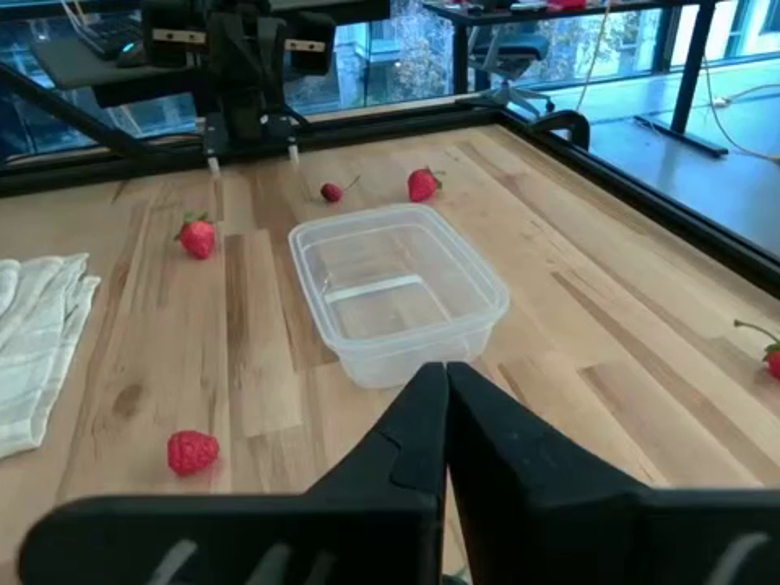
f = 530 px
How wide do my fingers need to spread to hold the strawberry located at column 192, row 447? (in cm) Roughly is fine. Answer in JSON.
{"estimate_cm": 3}

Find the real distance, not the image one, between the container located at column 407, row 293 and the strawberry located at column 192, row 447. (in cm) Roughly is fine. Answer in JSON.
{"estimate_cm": 21}

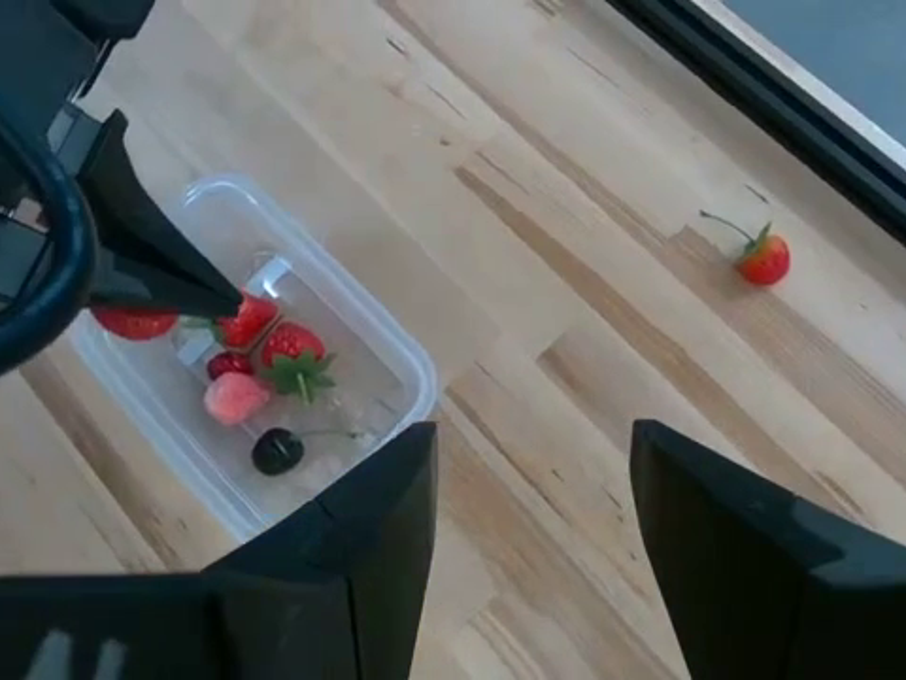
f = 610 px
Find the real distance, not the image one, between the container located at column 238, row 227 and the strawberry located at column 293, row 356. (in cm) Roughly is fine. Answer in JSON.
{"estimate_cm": 10}

